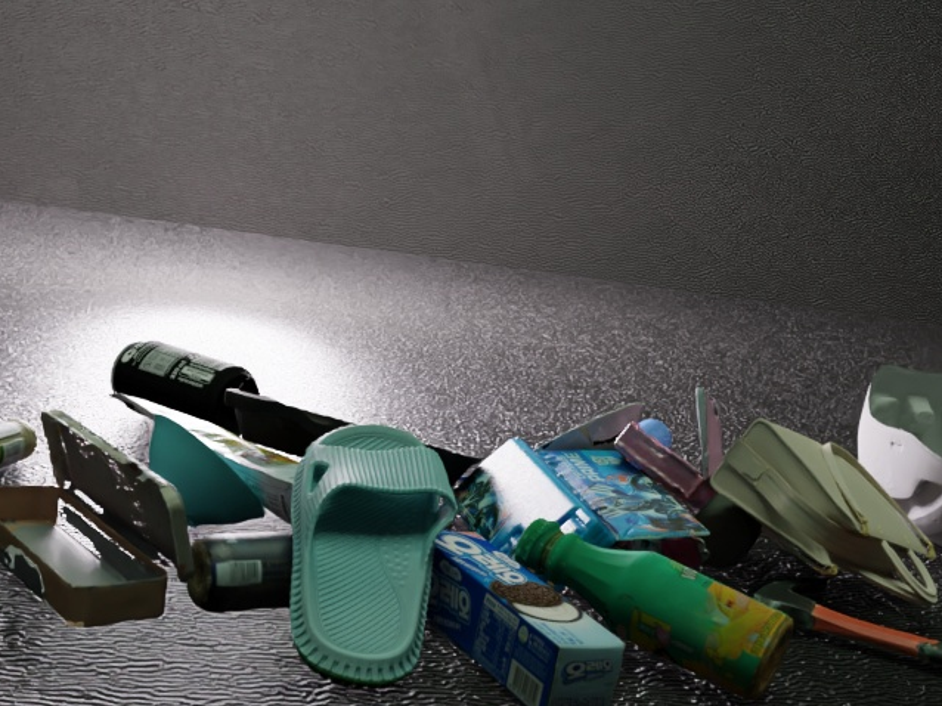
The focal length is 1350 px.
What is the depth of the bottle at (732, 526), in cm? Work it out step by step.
Opposite edges: (744, 510), (705, 565)
Physical span: about 6.4 cm
Span in the image = sqrt((744 - 705)^2 + (565 - 510)^2) = 67 px
Depth = focal length * physical span / span in the image = 1350 * 6.4 / 67 = 129.0 cm
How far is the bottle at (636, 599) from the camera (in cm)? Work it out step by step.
Opposite edges: (518, 538), (778, 666)
Physical span: about 21.4 cm
Span in the image = sqrt((778 - 518)^2 + (666 - 538)^2) = 290 px
Depth = focal length * physical span / span in the image = 1350 * 21.4 / 290 = 99.6 cm
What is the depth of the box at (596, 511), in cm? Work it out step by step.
Opposite edges: (459, 509), (708, 530)
Physical span: about 21.6 cm
Span in the image = sqrt((708 - 459)^2 + (530 - 509)^2) = 250 px
Depth = focal length * physical span / span in the image = 1350 * 21.6 / 250 = 116.6 cm
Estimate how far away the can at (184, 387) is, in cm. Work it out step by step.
Opposite edges: (125, 347), (256, 393)
Physical span: about 14.4 cm
Span in the image = sqrt((256 - 125)^2 + (393 - 347)^2) = 139 px
Depth = focal length * physical span / span in the image = 1350 * 14.4 / 139 = 139.9 cm
